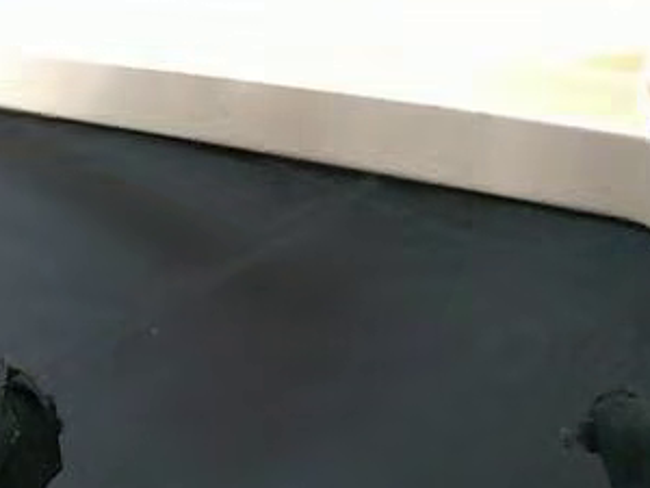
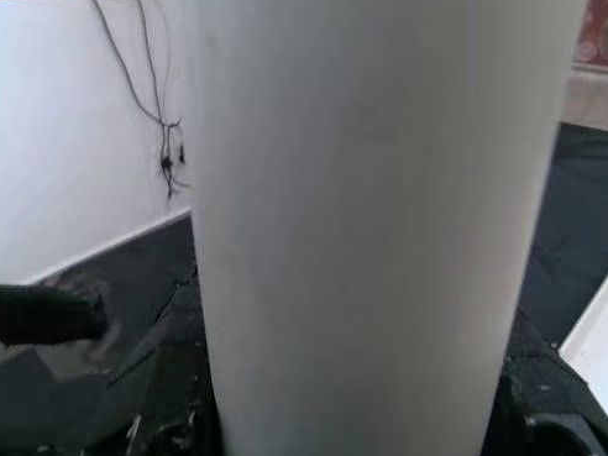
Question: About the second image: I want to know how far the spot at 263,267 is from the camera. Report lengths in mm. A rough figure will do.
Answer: The estimated depth of the spot at 263,267 from the camera is 53 millimetres.

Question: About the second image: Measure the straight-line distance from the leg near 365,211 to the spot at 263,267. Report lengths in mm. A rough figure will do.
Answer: A straight line from the leg near 365,211 to the spot at 263,267 would be 12 millimetres long.

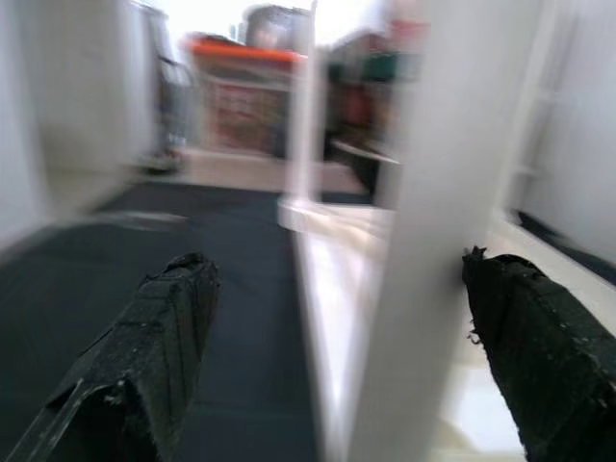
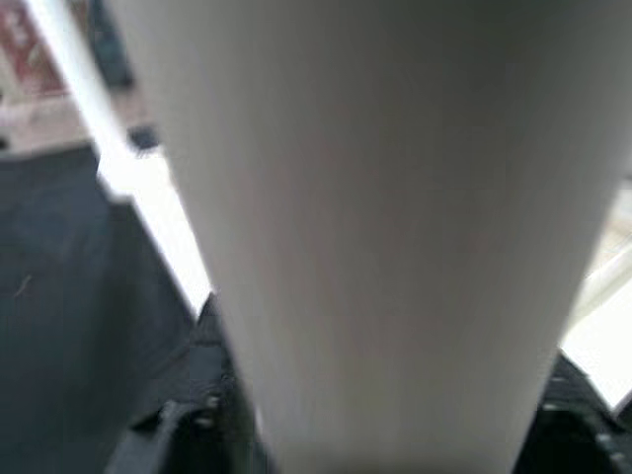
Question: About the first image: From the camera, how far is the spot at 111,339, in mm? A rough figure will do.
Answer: The picture puts the spot at 111,339 at a depth of 268 millimetres.

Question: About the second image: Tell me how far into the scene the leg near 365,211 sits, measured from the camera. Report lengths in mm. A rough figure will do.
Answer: The picture puts the leg near 365,211 at a depth of 50 millimetres.

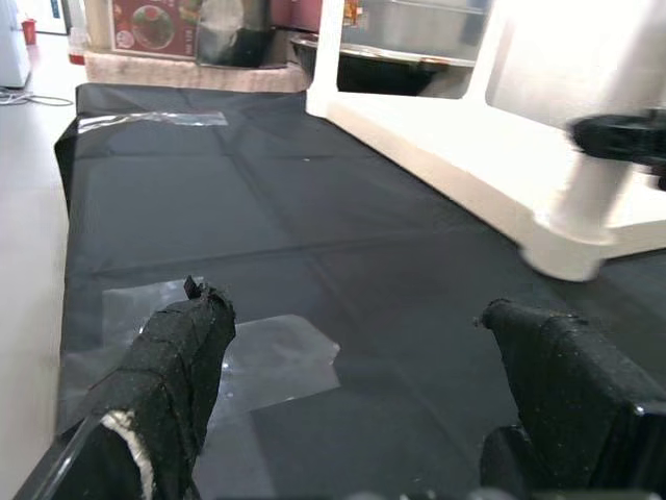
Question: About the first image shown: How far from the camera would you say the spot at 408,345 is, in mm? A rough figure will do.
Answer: The spot at 408,345 sits 253 millimetres from the camera.

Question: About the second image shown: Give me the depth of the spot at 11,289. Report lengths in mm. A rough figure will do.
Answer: From the lens, the spot at 11,289 is about 221 millimetres away.

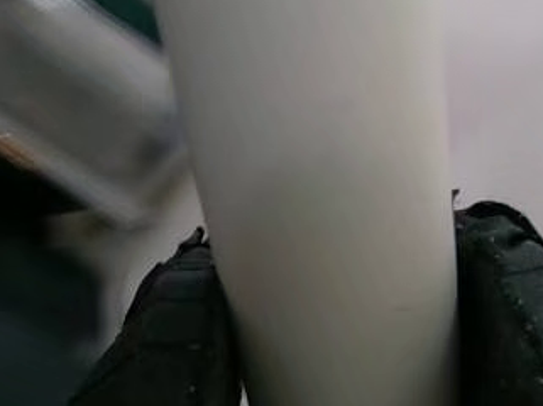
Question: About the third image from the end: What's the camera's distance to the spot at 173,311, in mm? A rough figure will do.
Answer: The range from the camera to the spot at 173,311 is 306 millimetres.

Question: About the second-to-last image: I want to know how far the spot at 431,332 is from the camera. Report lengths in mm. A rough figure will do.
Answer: In camera coordinates, the spot at 431,332 has a depth of 218 millimetres.

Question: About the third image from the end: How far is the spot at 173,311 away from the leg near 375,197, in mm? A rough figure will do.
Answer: The spot at 173,311 and the leg near 375,197 are 296 millimetres apart.

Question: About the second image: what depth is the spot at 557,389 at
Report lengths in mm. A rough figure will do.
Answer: The spot at 557,389 has a depth from the camera of 63 millimetres.

